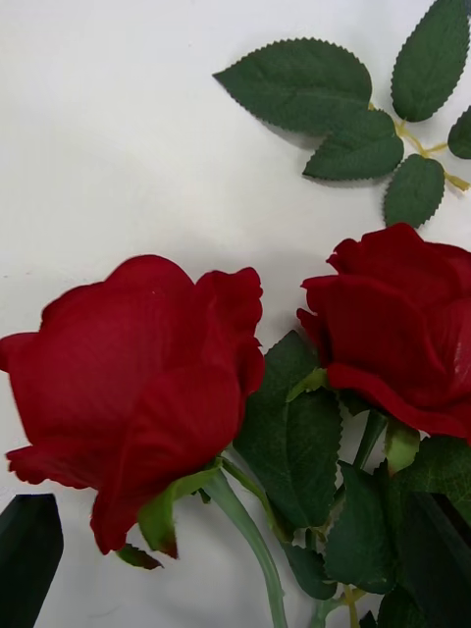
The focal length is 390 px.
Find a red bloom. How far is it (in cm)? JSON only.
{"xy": [136, 384], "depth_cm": 9.4}
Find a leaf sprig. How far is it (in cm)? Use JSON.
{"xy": [373, 107], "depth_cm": 19.8}
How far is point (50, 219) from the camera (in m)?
0.159
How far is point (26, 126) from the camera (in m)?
0.162
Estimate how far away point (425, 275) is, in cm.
11.9
